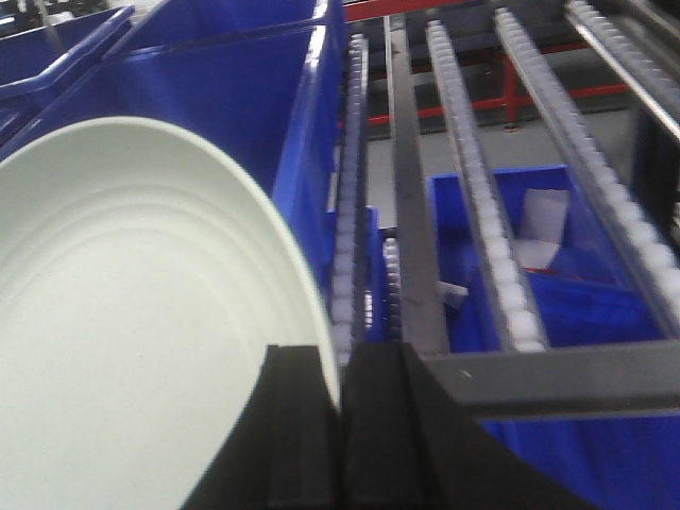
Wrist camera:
### Does the camera see the spot at (x=150, y=77) at a greater distance than the spot at (x=426, y=469)?
[A] No
[B] Yes
[B] Yes

### How far off is the spot at (x=593, y=189) from whoever took this picture?
[A] 62.2 centimetres
[B] 15.2 centimetres
[C] 30.7 centimetres
[A] 62.2 centimetres

### What distance separates the spot at (x=150, y=77) from the spot at (x=236, y=472)?
[A] 33.9 centimetres
[B] 78.7 centimetres
[C] 51.6 centimetres
[B] 78.7 centimetres

### What depth would a depth sensor at the camera report for the spot at (x=140, y=413)?
[A] 8.5 centimetres
[B] 5.9 centimetres
[C] 12.4 centimetres
[D] 18.0 centimetres
[D] 18.0 centimetres

### distance from camera to the spot at (x=236, y=472)?
[A] 7.7 centimetres
[B] 4.0 centimetres
[A] 7.7 centimetres

### Estimate depth: the spot at (x=282, y=75).
[A] 51.3 centimetres
[B] 76.2 centimetres
[C] 113.1 centimetres
[D] 167.9 centimetres
[B] 76.2 centimetres

